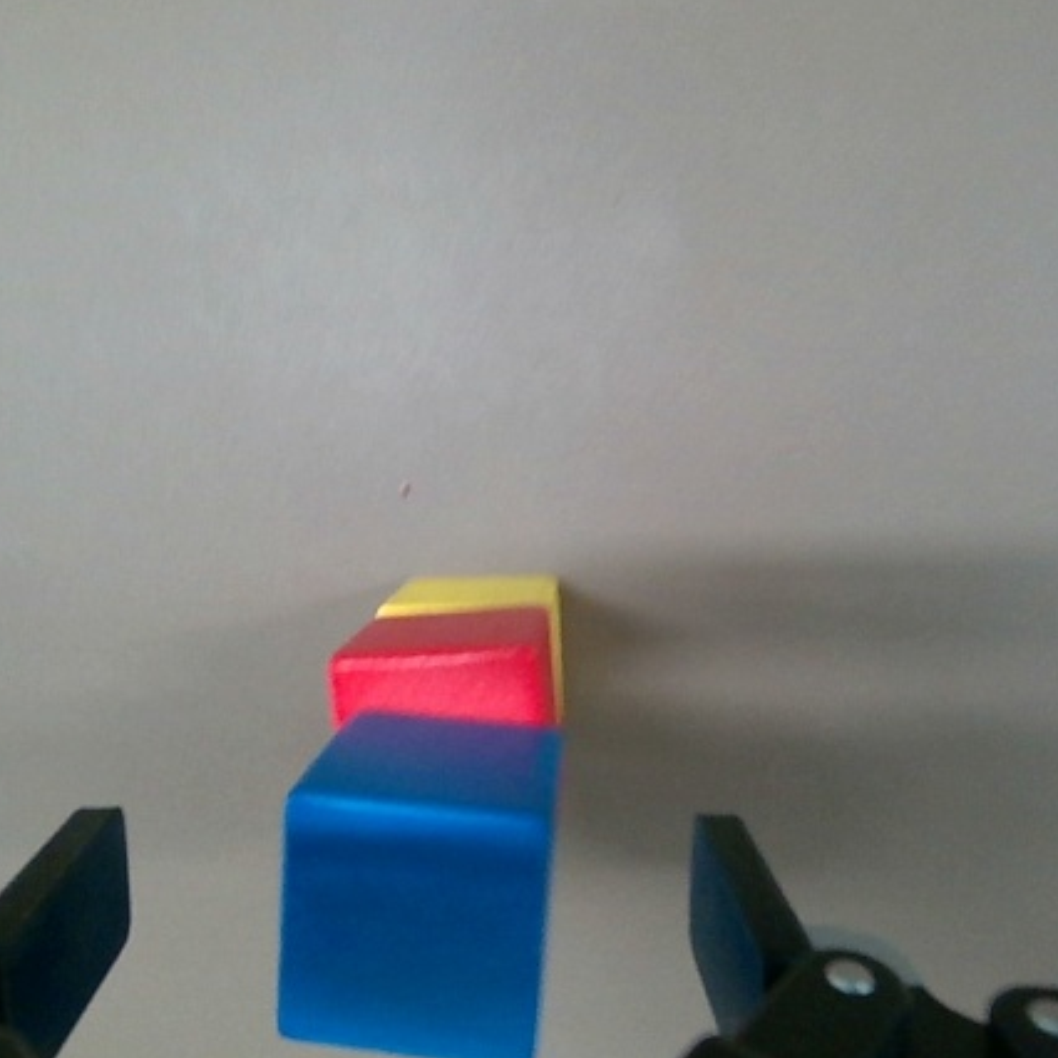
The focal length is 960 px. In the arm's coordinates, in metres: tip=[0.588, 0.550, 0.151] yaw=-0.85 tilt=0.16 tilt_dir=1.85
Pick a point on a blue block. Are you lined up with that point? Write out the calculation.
Blue block: pixel (418, 823)
Spot straight below the gripper: (419, 840)
Error right in the picture ≈ 0.000 m
Error up in the picture ≈ 0.004 m
Picture right, in the arm's axes = (cos(yaw), sin(yaw)) = (cos(-0.85), sin(-0.85)) = (0.660, -0.751)
Picture up, in the arm's axes = (-sin(yaw), cos(yaw)) = (0.751, 0.660)
Move = error right × picture right + error up × picture up = 0.000 × (0.660, -0.751) + 0.004 × (0.751, 0.660) = (0.003, 0.003) m
New position = tip + move = (0.588, 0.550) + (0.003, 0.003) = (0.591, 0.553) m
Distance to move = √(0.003² + 0.003²) = 0.004 m
Lined up (within 0.02 m)? 0.004 < 0.02, so yes
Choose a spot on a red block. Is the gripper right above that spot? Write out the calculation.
Red block: pixel (473, 666)
Spot straight below the gripper: (419, 840)
Error right in the picture ≈ 0.002 m
Error up in the picture ≈ 0.018 m
Picture right, in the arm's axes = (cos(yaw), sin(yaw)) = (cos(-0.85), sin(-0.85)) = (0.660, -0.751)
Picture up, in the arm's axes = (-sin(yaw), cos(yaw)) = (0.751, 0.660)
Move = error right × picture right + error up × picture up = 0.002 × (0.660, -0.751) + 0.018 × (0.751, 0.660) = (0.015, 0.010) m
New position = tip + move = (0.588, 0.550) + (0.015, 0.010) = (0.603, 0.560) m
Distance to move = √(0.015² + 0.010²) = 0.018 m
Lined up (within 0.02 m)? 0.018 < 0.02, so yes
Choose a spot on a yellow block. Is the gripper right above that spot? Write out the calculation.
Yellow block: pixel (502, 587)
Spot straight below the gripper: (419, 840)
Error right in the picture ≈ -0.001 m
Error up in the picture ≈ 0.023 m
Picture right, in the arm's axes = (cos(yaw), sin(yaw)) = (cos(-0.85), sin(-0.85)) = (0.660, -0.751)
Picture up, in the arm's axes = (-sin(yaw), cos(yaw)) = (0.751, 0.660)
Move = error right × picture right + error up × picture up = -0.001 × (0.660, -0.751) + 0.023 × (0.751, 0.660) = (0.017, 0.016) m
New position = tip + move = (0.588, 0.550) + (0.017, 0.016) = (0.605, 0.566) m
Distance to move = √(0.017² + 0.016²) = 0.023 m
Lined up (within 0.02 m)? 0.023 ≥ 0.02, so no
